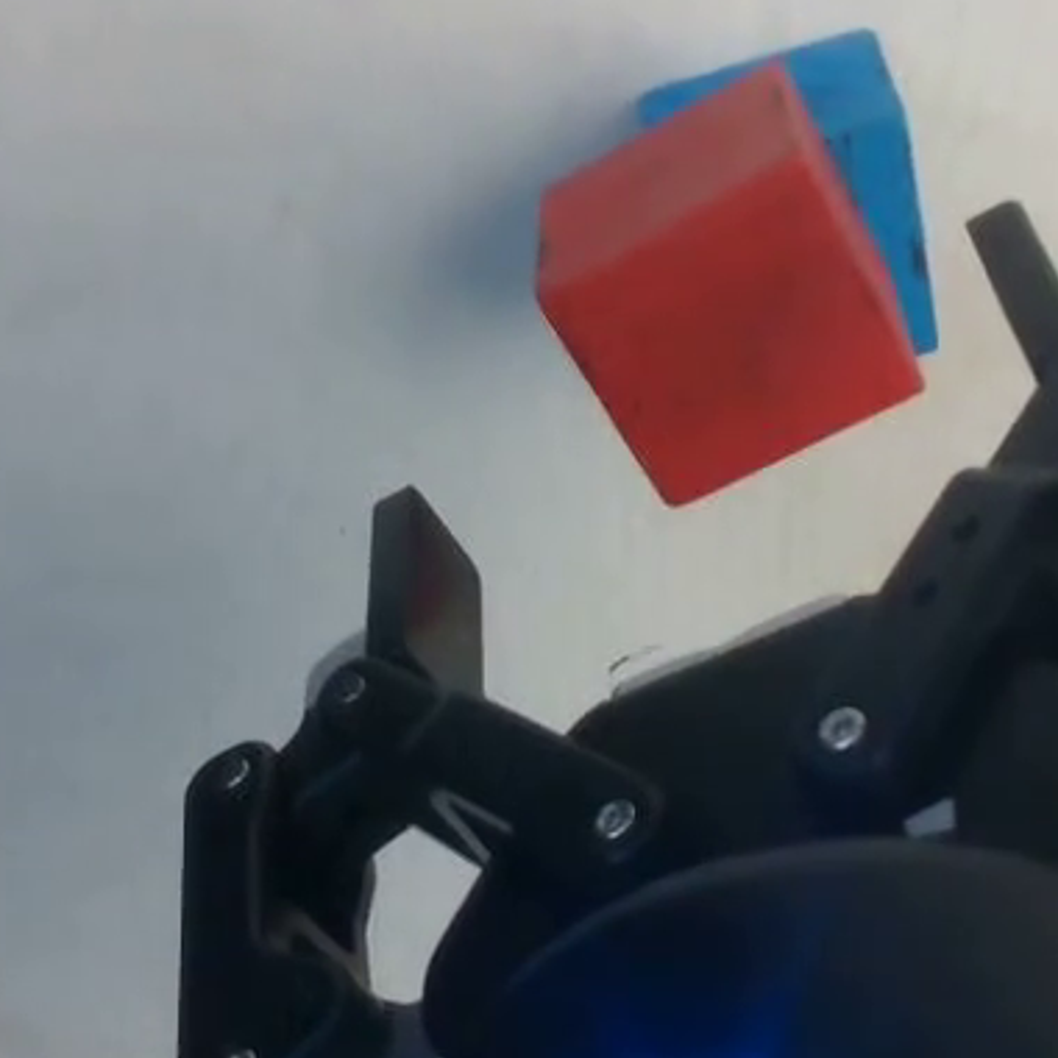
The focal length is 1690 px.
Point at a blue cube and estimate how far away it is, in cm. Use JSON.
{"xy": [839, 73], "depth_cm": 33.7}
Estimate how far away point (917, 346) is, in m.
0.338
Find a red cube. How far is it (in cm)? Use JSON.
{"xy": [714, 282], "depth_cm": 27.7}
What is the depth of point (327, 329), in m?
0.396
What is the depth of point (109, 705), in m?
0.465
